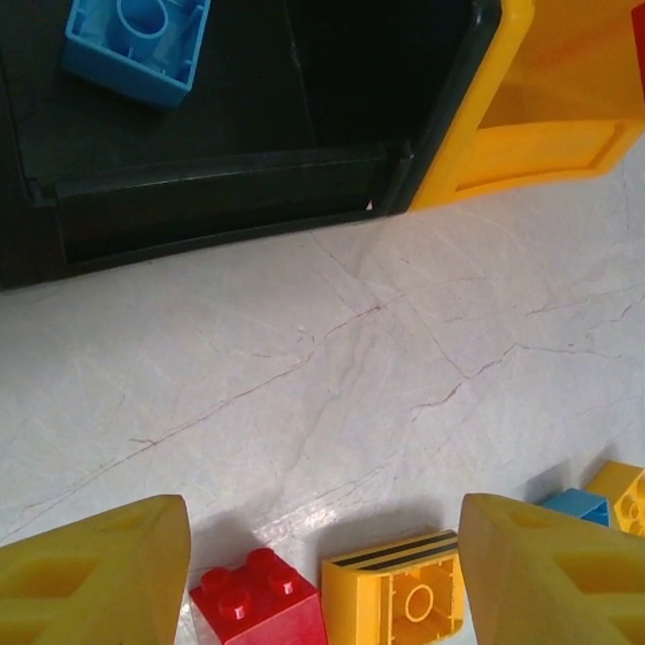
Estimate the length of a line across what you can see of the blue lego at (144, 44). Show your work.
Physical size: about 3.2 cm
Edges: (66, 28), (198, 56)
Size in the image = sqrt((198 - 66)^2 + (56 - 28)^2) = 135 px
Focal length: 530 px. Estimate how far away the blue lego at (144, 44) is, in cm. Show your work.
Depth = focal length * physical size / size in the image = 530 * 3.2 / 135 = 12.6 cm
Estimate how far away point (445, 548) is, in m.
0.201
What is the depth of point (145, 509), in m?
0.082
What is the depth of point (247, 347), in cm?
17.9
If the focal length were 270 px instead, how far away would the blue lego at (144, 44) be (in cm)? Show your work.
Depth = focal length * physical size / size in the image = 270 * 3.2 / 135 = 6.4 cm
